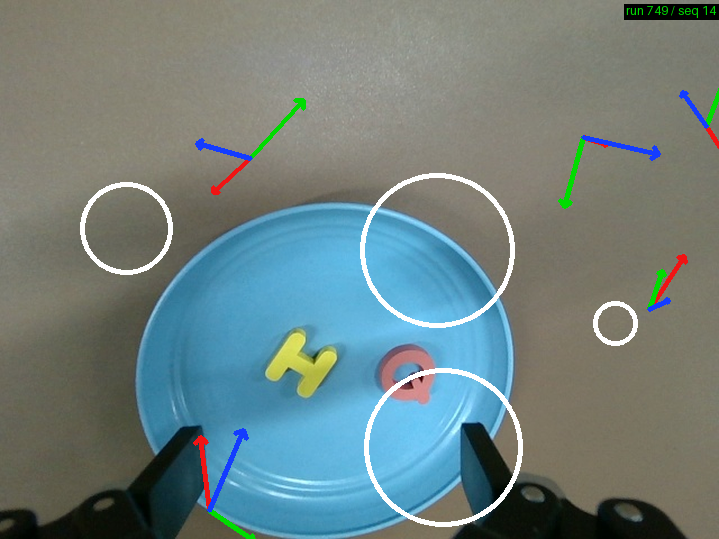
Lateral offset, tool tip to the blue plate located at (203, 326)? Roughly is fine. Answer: Just about 72 millimeters left.
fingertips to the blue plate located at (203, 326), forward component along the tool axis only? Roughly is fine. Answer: Something like 68 millimeters.
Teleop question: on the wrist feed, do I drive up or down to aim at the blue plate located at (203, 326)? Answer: Looks like up.
